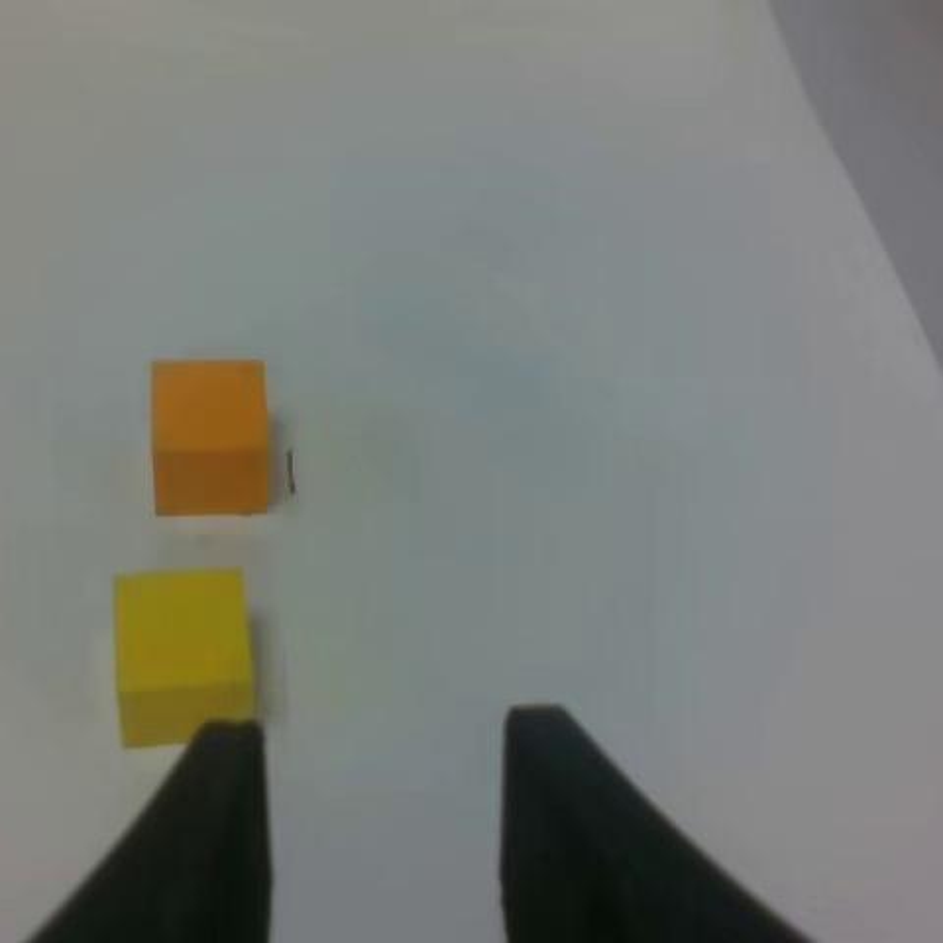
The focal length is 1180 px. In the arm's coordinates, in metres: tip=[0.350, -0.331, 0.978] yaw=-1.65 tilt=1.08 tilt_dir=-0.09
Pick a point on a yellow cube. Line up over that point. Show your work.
Yellow cube: at (183, 643)
Going straight down, the gripper lands: below the image
Error right in the image ≈ -0.042 m
Error up in the image ≈ 0.132 m
Image right, in the arm's axes = (cos(yaw), sin(yaw)) = (cos(-1.65), sin(-1.65)) = (-0.079, -0.997)
Image up, in the arm's axes = (-sin(yaw), cos(yaw)) = (0.997, -0.079)
Move = error right × image right + error up × image up = -0.042 × (-0.079, -0.997) + 0.132 × (0.997, -0.079) = (0.135, 0.031) m
Target = tip + move = (0.350, -0.331) + (0.135, 0.031) = (0.485, -0.300) m
Distance to move = √(0.135² + 0.031²) = 0.139 m
Lined up already (within 0.02 m)? 0.139 ≥ 0.02, so no
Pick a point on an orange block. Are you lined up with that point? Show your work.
Orange block: at (209, 411)
Going straight down, the gripper lands: below the image
Error right in the image ≈ -0.039 m
Error up in the image ≈ 0.220 m
Image right, in the arm's axes = (cos(yaw), sin(yaw)) = (cos(-1.65), sin(-1.65)) = (-0.079, -0.997)
Image up, in the arm's axes = (-sin(yaw), cos(yaw)) = (0.997, -0.079)
Move = error right × image right + error up × image up = -0.039 × (-0.079, -0.997) + 0.220 × (0.997, -0.079) = (0.222, 0.022) m
Target = tip + move = (0.350, -0.331) + (0.222, 0.022) = (0.572, -0.309) m
Distance to move = √(0.222² + 0.022²) = 0.223 m
Lined up (within 0.02 m)? 0.223 ≥ 0.02, so no
